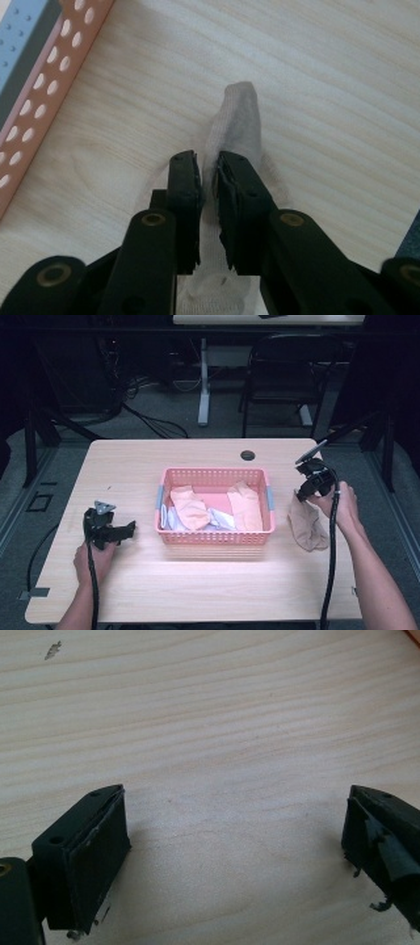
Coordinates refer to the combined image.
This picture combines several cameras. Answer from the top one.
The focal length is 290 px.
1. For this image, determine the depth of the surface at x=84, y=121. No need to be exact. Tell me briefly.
From where the picture was taken, the surface at x=84, y=121 is about 17 cm away.
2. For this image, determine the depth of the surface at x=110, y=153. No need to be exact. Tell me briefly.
From where the picture was taken, the surface at x=110, y=153 is about 18 cm away.
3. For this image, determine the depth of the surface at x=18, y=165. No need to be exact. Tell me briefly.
From where the picture was taken, the surface at x=18, y=165 is about 16 cm away.
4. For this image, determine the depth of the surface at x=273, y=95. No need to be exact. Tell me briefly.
From where the picture was taken, the surface at x=273, y=95 is about 18 cm away.
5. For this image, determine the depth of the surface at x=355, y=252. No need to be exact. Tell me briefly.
From where the picture was taken, the surface at x=355, y=252 is about 19 cm away.
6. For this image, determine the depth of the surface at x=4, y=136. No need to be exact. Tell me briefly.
From where the picture was taken, the surface at x=4, y=136 is about 13 cm away.
